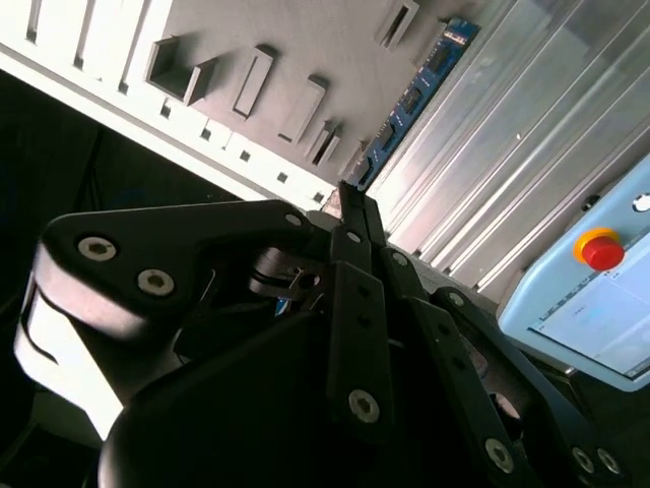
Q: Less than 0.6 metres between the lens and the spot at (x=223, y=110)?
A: Yes.
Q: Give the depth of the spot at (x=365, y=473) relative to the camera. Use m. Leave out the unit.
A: 0.064
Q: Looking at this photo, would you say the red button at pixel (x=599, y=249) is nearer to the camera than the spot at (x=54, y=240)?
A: No.
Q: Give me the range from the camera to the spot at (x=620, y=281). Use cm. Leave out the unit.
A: 37.5
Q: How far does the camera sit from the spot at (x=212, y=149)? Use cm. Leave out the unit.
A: 37.5
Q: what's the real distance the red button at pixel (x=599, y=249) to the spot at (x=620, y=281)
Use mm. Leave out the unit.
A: 72
